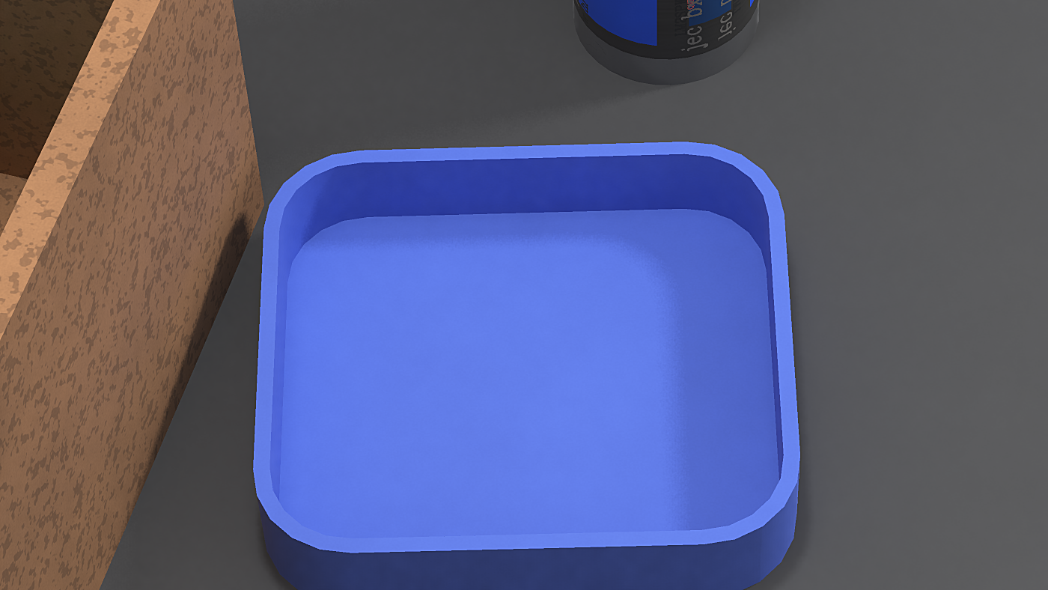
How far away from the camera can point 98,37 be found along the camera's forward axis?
1.06 meters

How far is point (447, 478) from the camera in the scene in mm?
1163

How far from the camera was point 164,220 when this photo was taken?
1.12m

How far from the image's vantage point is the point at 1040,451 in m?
1.17

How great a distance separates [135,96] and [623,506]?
0.726ft

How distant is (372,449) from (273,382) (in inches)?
1.75

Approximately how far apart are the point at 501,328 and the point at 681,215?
0.08m

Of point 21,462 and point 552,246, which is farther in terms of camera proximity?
point 552,246

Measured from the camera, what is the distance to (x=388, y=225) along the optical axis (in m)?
1.23

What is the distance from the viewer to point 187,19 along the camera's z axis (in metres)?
1.10

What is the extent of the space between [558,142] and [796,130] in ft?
0.29

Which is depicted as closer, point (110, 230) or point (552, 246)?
point (110, 230)

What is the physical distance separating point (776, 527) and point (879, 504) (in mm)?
51

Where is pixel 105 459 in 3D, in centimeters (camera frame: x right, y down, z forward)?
(-13.7, 5.4, 112.0)

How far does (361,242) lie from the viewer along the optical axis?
1.22 m

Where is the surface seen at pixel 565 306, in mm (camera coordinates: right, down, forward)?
(15, 4, 1203)

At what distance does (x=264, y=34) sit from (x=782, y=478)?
11.43 inches

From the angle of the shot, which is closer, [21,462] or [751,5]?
[21,462]

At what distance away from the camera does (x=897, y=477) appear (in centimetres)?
116.1

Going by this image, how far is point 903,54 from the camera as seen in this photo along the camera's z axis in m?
1.27

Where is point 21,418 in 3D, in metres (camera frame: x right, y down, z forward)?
(-0.151, 0.037, 1.031)
